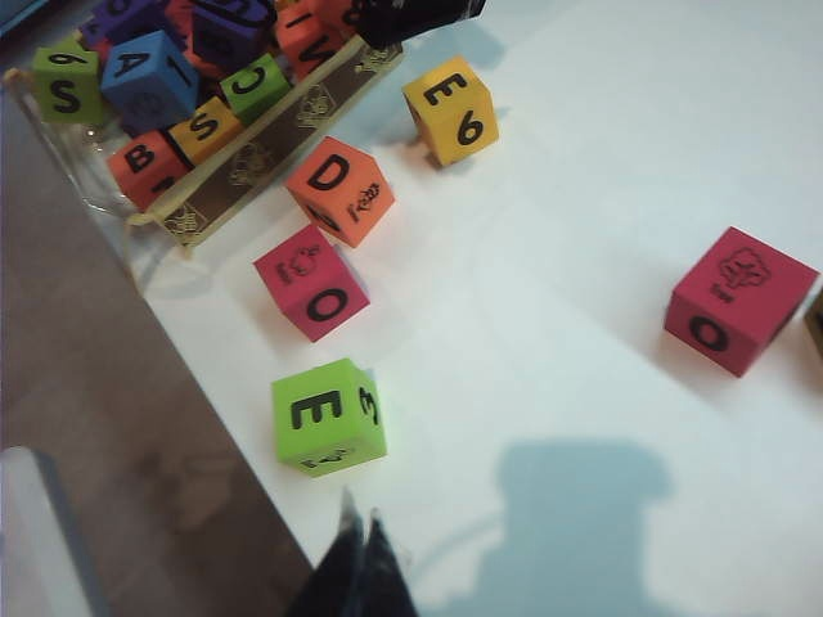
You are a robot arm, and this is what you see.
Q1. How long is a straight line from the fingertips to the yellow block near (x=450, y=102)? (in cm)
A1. Approx. 37.7 cm

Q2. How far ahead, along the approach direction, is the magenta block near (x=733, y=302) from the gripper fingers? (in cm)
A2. Approx. 20.0 cm

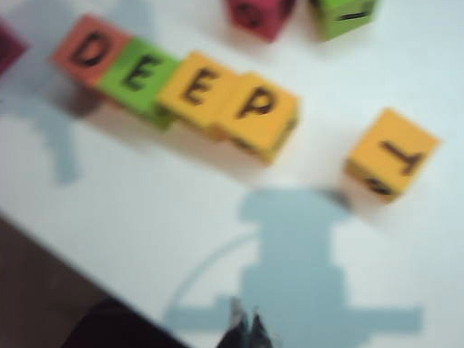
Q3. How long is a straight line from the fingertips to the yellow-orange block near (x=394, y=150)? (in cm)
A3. Approx. 23.6 cm

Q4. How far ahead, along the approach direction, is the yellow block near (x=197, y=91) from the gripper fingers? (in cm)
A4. Approx. 24.7 cm

